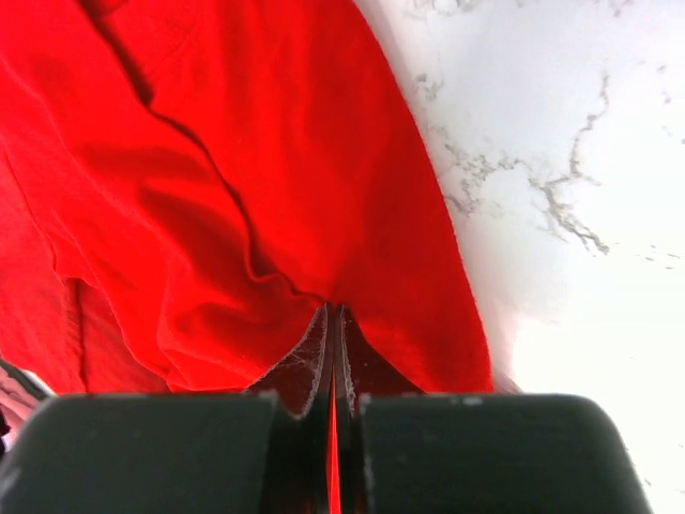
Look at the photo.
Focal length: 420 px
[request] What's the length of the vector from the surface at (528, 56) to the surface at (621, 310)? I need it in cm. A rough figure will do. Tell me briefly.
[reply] About 7 cm, straight-line.
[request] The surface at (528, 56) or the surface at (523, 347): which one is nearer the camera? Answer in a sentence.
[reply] It looks like the surface at (528, 56) is nearer.
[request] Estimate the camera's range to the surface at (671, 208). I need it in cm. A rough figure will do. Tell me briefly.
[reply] Somewhere near 9 cm.
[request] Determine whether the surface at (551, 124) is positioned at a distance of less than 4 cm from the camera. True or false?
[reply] False
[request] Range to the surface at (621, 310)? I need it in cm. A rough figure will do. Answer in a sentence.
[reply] The depth is 10 cm.
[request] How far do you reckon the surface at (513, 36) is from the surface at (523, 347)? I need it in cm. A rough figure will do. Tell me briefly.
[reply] Straight line: 8 cm.
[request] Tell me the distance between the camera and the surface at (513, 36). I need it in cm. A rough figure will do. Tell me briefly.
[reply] Looks like 8 cm.
